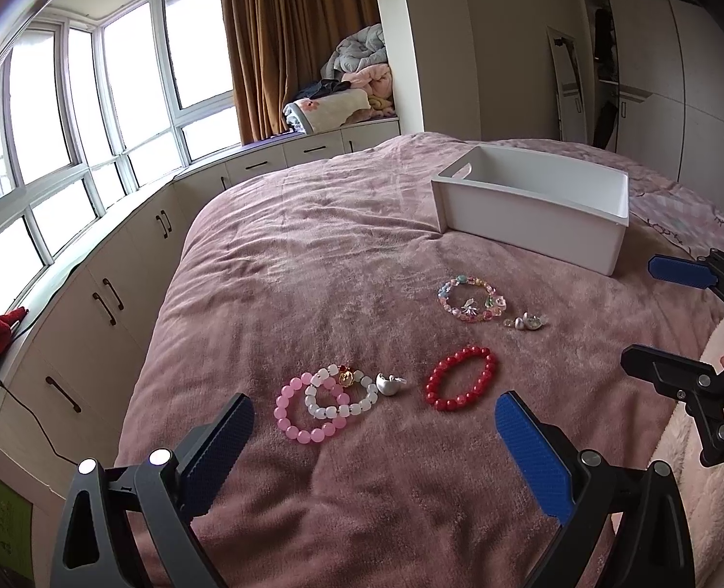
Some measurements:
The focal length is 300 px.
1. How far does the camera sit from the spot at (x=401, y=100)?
151.6 cm
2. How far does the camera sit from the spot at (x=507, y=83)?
140.4 cm
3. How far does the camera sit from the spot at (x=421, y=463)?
19.6 cm
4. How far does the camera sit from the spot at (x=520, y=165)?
44.5 cm
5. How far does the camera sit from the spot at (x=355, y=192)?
62.4 cm
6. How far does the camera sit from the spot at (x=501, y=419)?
10.1 cm
